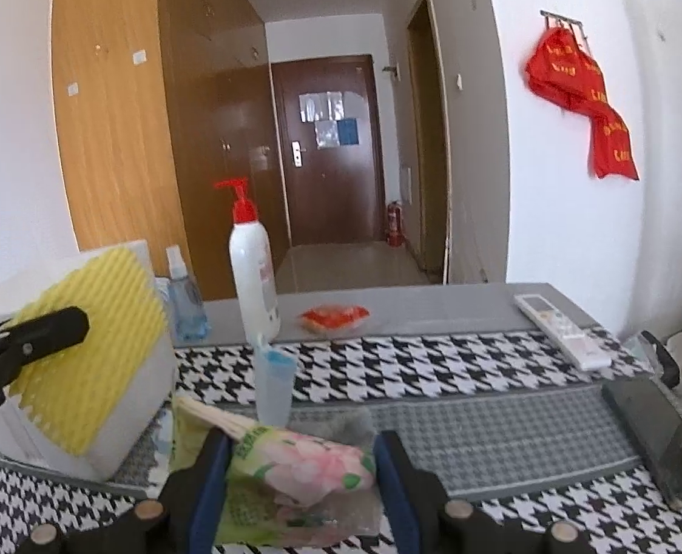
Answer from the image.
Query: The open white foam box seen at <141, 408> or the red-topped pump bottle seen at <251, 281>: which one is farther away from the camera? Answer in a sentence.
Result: Out of the open white foam box seen at <141, 408> and the red-topped pump bottle seen at <251, 281>, the one further from the camera is the red-topped pump bottle.
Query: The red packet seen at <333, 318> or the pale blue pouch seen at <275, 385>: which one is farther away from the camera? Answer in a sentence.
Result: Out of the red packet seen at <333, 318> and the pale blue pouch seen at <275, 385>, the one further from the camera is the red packet.
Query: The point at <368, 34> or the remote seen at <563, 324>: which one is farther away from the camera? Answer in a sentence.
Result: Out of the point at <368, 34> and the remote seen at <563, 324>, the one further from the camera is the point at <368, 34>.
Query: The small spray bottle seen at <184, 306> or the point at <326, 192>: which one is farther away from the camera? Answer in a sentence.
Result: Out of the small spray bottle seen at <184, 306> and the point at <326, 192>, the one further from the camera is the point at <326, 192>.
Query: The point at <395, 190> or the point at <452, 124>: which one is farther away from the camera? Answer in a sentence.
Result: Out of the point at <395, 190> and the point at <452, 124>, the one further from the camera is the point at <395, 190>.
